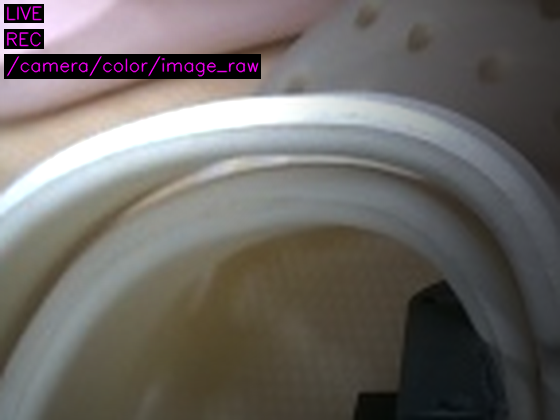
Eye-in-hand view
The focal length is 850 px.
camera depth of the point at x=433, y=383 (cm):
8.1
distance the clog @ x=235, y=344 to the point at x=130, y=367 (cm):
2.6
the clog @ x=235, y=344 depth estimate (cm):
15.5
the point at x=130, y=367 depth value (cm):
13.4
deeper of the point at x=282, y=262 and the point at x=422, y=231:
point at x=282, y=262
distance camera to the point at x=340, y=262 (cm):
15.8
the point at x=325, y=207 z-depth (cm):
9.7
